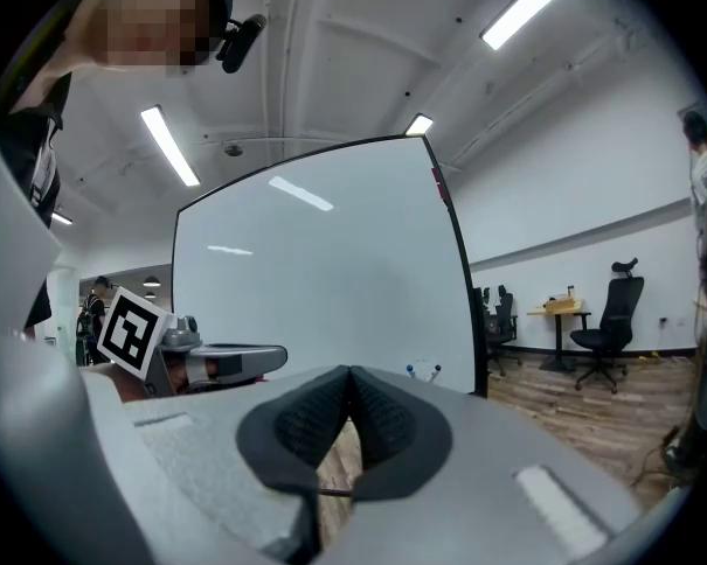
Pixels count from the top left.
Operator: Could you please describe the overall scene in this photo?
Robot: This is a wide-angle view of an indoor room with a wooden-look floor, white walls and long ceiling lights, seen from behind a grey gripper with black jaws. A large framed board stands in the middle, with office furniture off to the right. People are partly visible around the edges, and a black-and-white square marker is attached to a device on the left.
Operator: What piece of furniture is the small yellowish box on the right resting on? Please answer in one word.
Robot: Table
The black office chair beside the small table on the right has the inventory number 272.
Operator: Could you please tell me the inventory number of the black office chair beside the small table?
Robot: Inventory number 272
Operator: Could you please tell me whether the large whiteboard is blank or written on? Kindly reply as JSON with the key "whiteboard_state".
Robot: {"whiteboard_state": "blank"}
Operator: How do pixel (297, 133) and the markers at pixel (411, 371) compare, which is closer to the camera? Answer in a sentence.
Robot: In the comparison between pixel (297, 133) and the markers at pixel (411, 371), the closer to the camera is the markers at pixel (411, 371).
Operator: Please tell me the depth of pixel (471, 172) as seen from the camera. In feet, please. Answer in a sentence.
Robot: In this image, the depth of pixel (471, 172) is roughly 7.5ft.
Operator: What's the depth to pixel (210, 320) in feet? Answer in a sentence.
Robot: Looking through the camera, pixel (210, 320) is about 1.8ft away.
